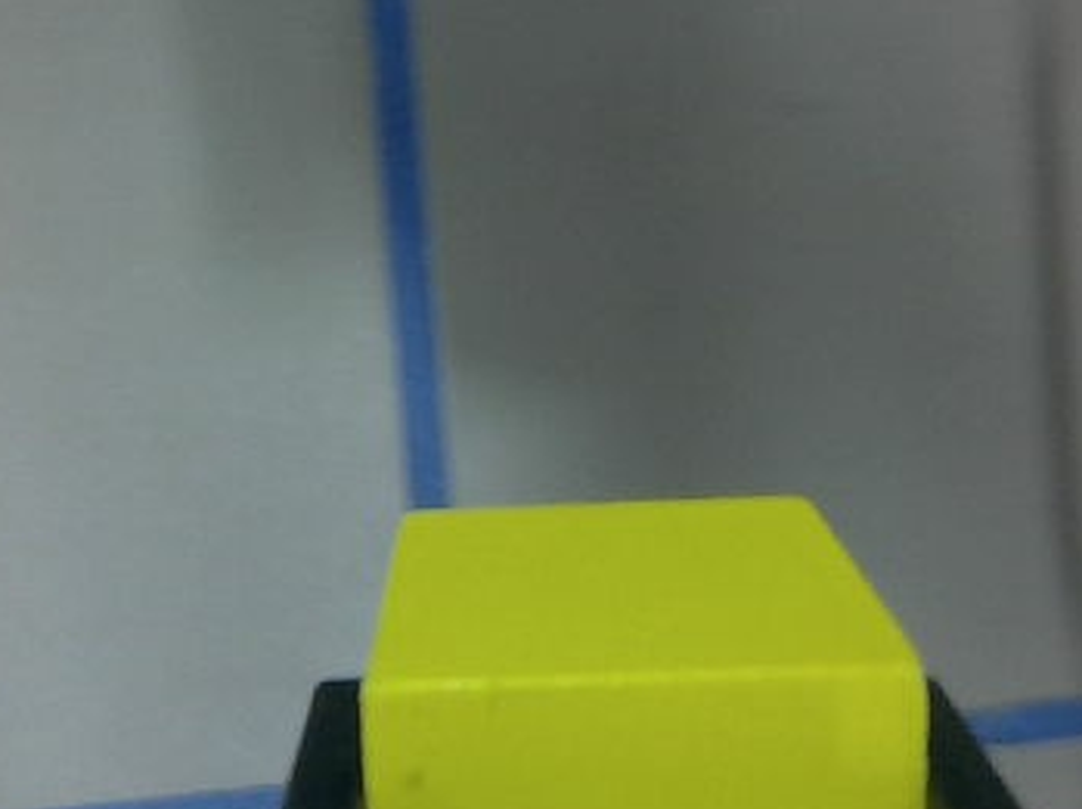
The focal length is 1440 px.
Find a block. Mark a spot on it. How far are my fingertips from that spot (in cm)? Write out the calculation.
Where the fingertips would meet: pixel (625, 756), depth ~ 16.0 cm
Block: pixel (646, 714), depth ~ 12.9 cm
Ahead = object depth - fingertip depth = 12.9 - 16.0 = -3.1 cm
Right of the fingertips ~ -0.1 cm
Down from the fingertips ~ -1.5 cm
Distance = sqrt(ahead**2 + right**2 + down**2) = sqrt((-3.1)**2 + (-0.1)**2 + (-1.5)**2) = 3.4 cm
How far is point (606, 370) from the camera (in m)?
0.34
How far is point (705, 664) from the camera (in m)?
0.13
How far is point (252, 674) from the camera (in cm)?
34.5
